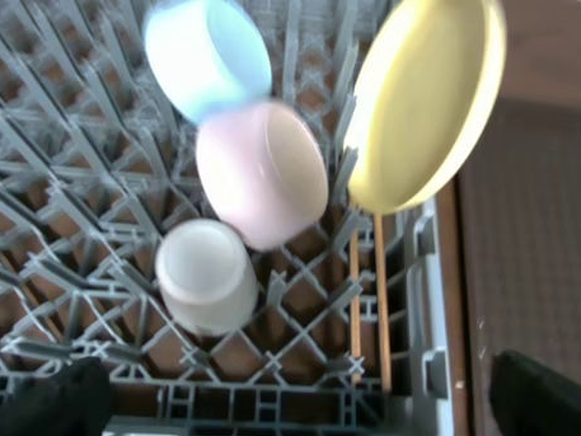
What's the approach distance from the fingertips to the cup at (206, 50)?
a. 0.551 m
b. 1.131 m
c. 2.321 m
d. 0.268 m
d. 0.268 m
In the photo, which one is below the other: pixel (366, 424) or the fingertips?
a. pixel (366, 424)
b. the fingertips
a. pixel (366, 424)
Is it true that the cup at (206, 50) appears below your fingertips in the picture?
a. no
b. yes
a. no
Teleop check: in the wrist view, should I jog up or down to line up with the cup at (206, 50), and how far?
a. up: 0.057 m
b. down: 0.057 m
a. up: 0.057 m
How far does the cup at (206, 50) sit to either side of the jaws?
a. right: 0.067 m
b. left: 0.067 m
b. left: 0.067 m
